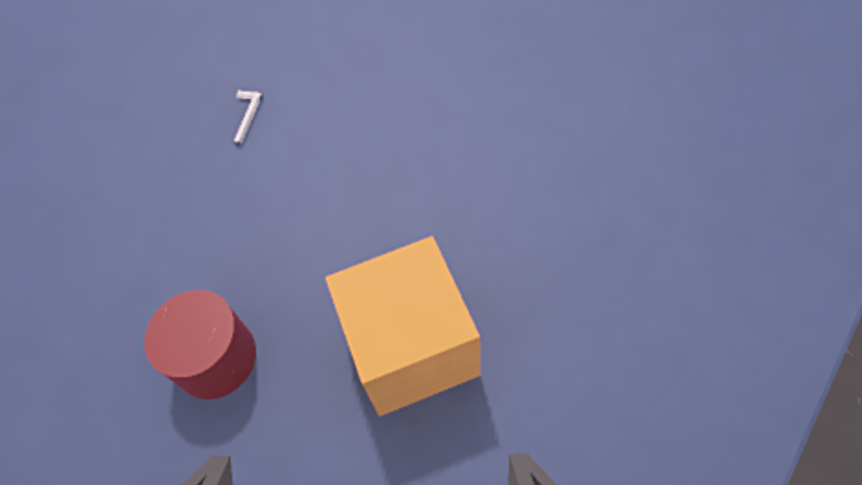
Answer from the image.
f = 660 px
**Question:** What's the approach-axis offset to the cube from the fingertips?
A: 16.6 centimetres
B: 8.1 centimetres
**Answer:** B

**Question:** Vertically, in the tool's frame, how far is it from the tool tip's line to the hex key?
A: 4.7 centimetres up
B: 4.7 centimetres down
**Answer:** A

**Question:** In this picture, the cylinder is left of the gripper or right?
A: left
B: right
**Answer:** A

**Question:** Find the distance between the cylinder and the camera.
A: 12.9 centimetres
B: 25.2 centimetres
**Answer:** B

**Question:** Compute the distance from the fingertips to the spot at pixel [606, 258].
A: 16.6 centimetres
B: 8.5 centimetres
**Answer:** A

